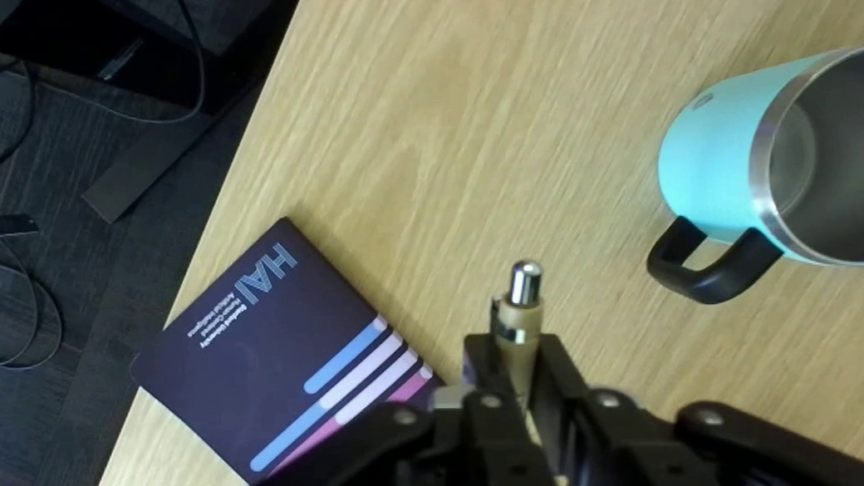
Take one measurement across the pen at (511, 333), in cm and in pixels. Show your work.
True size ≈ 1.2 cm
Edges: (492, 333), (539, 335)
Apparent size = sqrt((539 - 492)^2 + (335 - 333)^2) = 47 px
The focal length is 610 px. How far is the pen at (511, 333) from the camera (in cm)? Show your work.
Distance = focal length * true size / apparent size = 610 * 1.2 / 47 = 15.6 cm
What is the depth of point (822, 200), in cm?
31.4
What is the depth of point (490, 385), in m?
0.136
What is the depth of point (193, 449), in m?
0.388
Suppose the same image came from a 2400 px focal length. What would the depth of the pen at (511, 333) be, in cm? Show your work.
Distance = focal length * true size / apparent size = 2400 * 1.2 / 47 = 61.3 cm
